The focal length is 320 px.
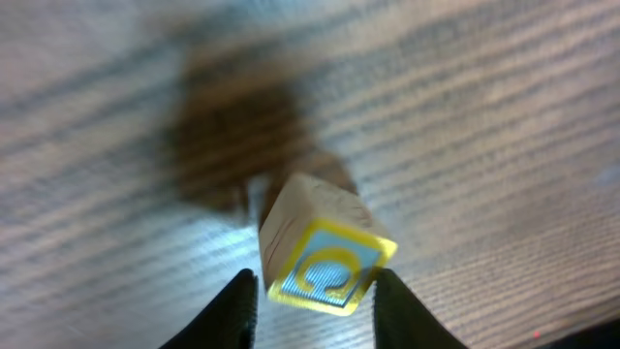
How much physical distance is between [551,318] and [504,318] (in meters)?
0.034

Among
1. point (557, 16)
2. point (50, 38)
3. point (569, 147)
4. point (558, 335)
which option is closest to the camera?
point (50, 38)

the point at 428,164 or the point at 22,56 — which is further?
the point at 428,164

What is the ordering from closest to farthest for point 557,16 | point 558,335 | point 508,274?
point 557,16 → point 508,274 → point 558,335

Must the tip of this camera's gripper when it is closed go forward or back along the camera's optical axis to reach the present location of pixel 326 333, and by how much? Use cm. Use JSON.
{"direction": "forward", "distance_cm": 4.8}

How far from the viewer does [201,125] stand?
0.313ft

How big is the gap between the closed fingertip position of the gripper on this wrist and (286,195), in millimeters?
29

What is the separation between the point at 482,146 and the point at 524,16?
0.148 feet

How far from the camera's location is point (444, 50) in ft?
0.335

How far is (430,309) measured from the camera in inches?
5.97

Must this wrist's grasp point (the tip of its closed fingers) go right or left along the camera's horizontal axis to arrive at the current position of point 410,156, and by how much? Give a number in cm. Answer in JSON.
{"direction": "right", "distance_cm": 3.7}

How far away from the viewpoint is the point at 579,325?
0.607ft

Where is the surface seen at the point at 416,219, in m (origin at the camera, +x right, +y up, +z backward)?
(0.043, -0.018, -0.127)

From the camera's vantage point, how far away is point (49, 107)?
0.278ft

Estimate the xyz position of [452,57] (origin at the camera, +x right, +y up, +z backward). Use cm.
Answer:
(4.7, 3.9, -10.4)

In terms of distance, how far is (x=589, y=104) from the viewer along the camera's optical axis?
12.3 centimetres

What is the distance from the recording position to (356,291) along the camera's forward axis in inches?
3.62

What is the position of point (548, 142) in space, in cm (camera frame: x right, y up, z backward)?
(9.6, 1.3, -12.6)

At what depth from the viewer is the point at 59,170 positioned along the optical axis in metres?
0.092

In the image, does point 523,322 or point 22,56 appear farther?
point 523,322

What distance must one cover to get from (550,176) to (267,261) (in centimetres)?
12.5

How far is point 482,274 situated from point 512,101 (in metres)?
0.083

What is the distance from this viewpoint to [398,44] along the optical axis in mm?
98

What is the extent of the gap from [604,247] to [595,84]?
0.306 ft

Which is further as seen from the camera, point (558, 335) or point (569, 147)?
point (558, 335)

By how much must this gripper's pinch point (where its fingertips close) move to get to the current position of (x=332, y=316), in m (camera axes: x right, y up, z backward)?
(0.011, -0.029, -0.044)

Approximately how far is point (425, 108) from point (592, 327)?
19.2 cm
